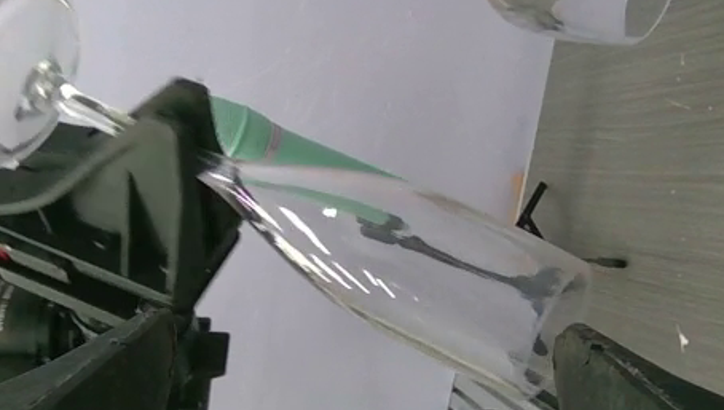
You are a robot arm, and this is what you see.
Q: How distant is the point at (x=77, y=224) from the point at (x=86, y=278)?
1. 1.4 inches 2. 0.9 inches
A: 2
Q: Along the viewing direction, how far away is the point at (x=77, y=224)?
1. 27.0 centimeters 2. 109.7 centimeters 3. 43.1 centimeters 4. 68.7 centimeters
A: 1
